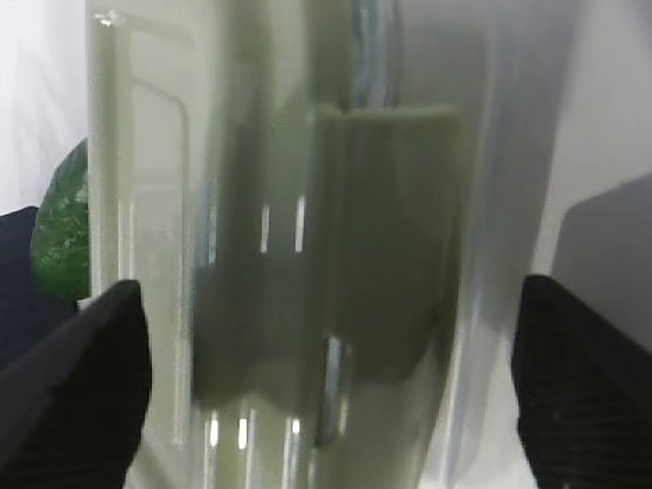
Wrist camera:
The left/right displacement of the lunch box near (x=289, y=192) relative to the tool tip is 0.5 cm left.
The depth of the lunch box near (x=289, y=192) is 9.7 cm.
